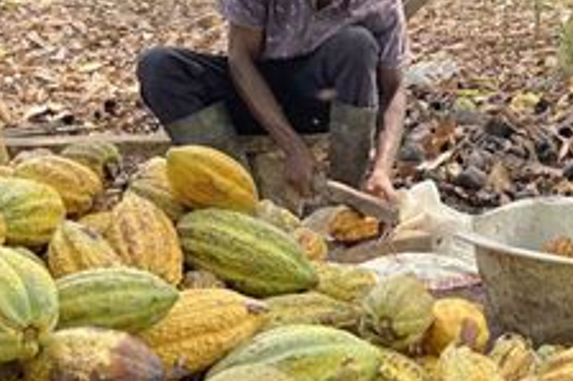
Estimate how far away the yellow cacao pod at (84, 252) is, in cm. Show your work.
Edge pixels: (46, 258), (120, 258)
Real span ≈ 12.9 cm
Span in the image = 120 - 46 = 74 px
Focal length ≈ 1080 px
Distance from the camera = focal length × real span / span in the image = 1080 × 12.9 / 74 = 188.3 cm
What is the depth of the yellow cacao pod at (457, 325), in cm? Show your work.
Edge pixels: (426, 334), (490, 334)
Real span ≈ 12.5 cm
Span in the image = 490 - 426 = 64 px
Distance from the camera = focal length × real span / span in the image = 1080 × 12.5 / 64 = 210.9 cm
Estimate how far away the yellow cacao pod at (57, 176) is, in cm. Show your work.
Edge pixels: (22, 155), (93, 208)
Real span ≈ 18.2 cm
Span in the image = √((93 - 22)² + (208 - 155)²) = 89 px
Distance from the camera = focal length × real span / span in the image = 1080 × 18.2 / 89 = 220.9 cm
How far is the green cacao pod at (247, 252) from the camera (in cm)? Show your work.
Edge pixels: (179, 219), (315, 286)
Real span ≈ 28.7 cm
Span in the image = √((315 - 179)² + (286 - 219)²) = 152 px
Distance from the camera = focal length × real span / span in the image = 1080 × 28.7 / 152 = 203.9 cm
